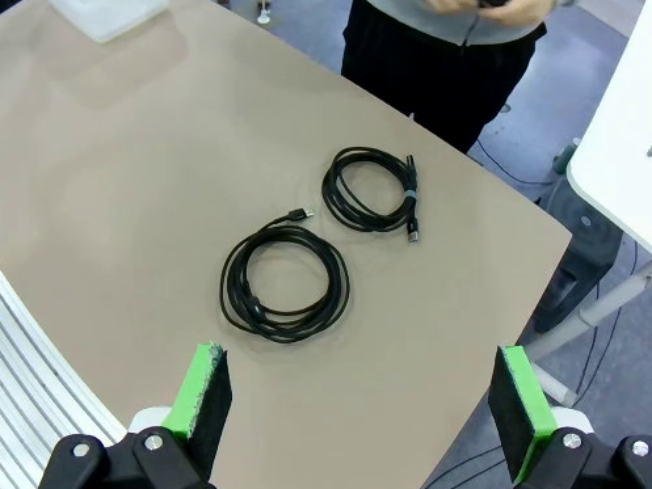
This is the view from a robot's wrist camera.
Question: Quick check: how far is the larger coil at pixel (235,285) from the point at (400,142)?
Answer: It's about 334mm.

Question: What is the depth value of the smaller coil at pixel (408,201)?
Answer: Depth: 629mm.

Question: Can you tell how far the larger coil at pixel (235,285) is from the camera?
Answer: Approximately 554mm.

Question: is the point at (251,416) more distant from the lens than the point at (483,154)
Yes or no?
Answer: No

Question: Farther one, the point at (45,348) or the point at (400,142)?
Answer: I think the point at (400,142).

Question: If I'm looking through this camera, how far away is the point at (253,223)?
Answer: It's about 612mm away.

